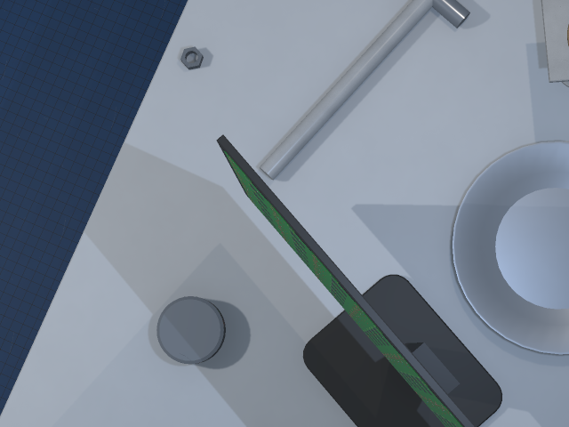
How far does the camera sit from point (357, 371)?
1411mm

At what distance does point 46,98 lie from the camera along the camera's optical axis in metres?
2.16

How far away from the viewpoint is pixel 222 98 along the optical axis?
147.0 cm

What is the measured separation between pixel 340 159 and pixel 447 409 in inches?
21.83

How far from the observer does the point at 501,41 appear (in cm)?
146.4

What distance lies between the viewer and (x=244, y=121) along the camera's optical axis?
4.806 ft

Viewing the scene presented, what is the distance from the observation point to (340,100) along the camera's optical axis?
4.723ft

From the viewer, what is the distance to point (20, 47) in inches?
85.74

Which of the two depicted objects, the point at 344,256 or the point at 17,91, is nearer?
the point at 344,256

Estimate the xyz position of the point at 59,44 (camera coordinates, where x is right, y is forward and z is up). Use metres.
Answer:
(-0.440, 2.175, 0.329)

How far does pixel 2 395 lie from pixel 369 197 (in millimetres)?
984

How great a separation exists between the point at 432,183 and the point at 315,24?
0.26 meters

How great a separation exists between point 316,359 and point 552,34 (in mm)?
493

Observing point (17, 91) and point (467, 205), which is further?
point (17, 91)

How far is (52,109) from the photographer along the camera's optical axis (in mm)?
2161

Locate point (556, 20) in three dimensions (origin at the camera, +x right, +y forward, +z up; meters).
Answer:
(0.320, 1.314, 0.228)

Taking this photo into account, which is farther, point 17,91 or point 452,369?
point 17,91
